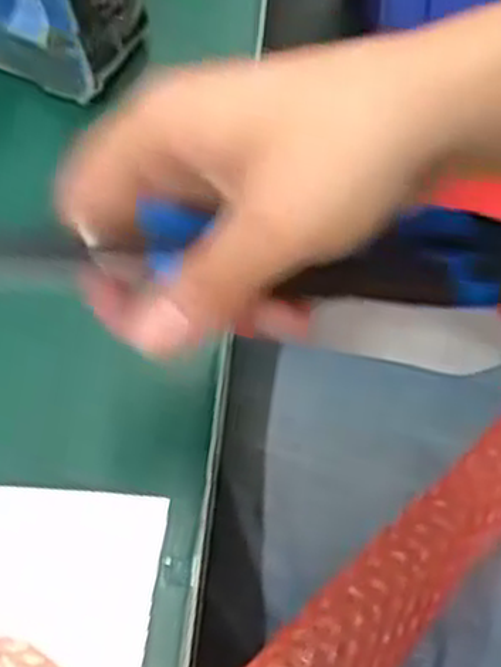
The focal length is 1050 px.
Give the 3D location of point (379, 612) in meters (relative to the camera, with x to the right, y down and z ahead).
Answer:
(0.045, 0.098, 0.360)

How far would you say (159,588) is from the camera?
0.363 m

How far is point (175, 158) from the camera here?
31.9 cm

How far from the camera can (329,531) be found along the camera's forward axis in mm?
505

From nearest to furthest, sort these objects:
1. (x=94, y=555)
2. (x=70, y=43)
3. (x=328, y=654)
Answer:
(x=328, y=654)
(x=94, y=555)
(x=70, y=43)

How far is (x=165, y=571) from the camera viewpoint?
36.8cm

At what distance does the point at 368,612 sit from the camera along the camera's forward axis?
359 mm

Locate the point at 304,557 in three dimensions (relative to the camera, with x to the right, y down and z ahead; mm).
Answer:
(27, 110, 510)

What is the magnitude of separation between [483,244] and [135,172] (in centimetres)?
13.4

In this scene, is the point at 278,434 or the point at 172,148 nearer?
the point at 172,148

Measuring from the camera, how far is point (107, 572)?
0.374 metres

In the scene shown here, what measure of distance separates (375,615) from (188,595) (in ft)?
0.217

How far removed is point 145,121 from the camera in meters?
0.317

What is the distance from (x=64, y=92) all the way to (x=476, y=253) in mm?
210

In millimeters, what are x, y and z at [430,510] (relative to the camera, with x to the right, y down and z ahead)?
(71, 69, 404)

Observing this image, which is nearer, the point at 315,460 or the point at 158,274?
the point at 158,274

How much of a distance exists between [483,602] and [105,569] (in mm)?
185

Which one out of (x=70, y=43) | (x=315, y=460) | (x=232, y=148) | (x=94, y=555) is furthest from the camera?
(x=315, y=460)

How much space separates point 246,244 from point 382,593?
143 mm

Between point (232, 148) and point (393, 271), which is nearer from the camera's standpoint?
point (232, 148)

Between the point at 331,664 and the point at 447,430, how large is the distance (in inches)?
7.37

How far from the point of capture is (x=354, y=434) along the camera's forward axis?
51.5 centimetres

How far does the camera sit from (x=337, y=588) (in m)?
0.366
